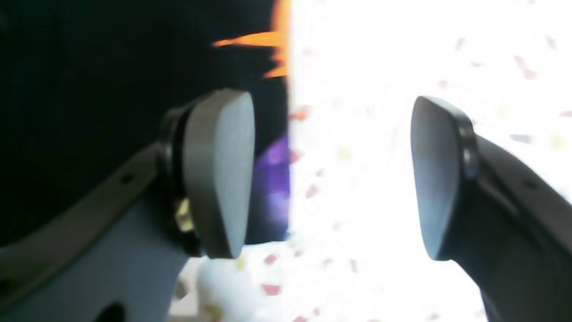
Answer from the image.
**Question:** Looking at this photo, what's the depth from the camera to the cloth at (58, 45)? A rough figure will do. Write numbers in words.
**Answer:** Two hundred thirty-two millimetres.

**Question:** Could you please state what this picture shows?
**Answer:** The picture shows two gripper fingers above a speckled white surface, on which a black item with orange and purple markings is lying.

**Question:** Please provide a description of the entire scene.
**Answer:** A black item, which appears to be fabric, with orange and purple markings lies on the left side of a white surface speckled with reddish and tan flecks. Two grey gripper fingers extend into view from the left and right, with the left finger in front of the black item. The image is somewhat blurred.

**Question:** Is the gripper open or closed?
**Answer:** The gripper is open.

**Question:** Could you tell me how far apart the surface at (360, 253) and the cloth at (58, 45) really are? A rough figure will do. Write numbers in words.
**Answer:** Two hundred fourteen millimetres.

